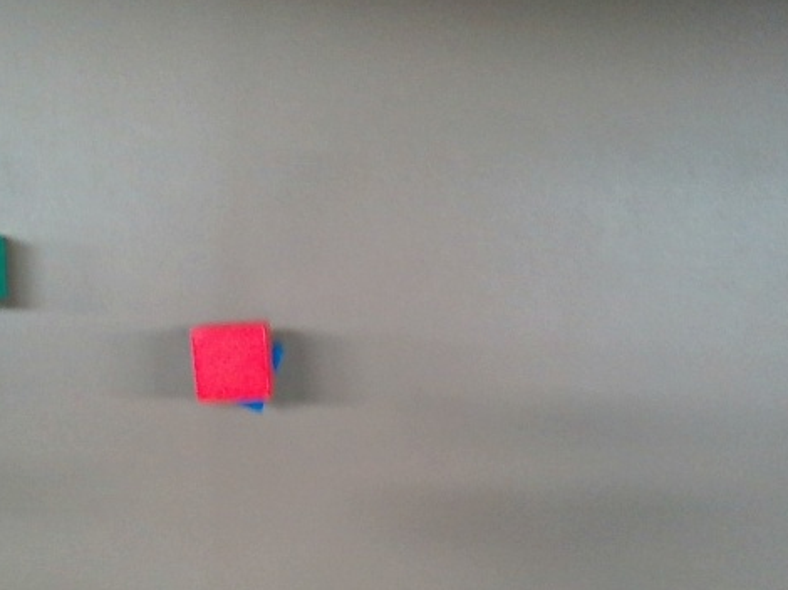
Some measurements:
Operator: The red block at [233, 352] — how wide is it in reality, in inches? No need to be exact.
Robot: about 2 inches
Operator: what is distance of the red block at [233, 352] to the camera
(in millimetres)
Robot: about 443 millimetres
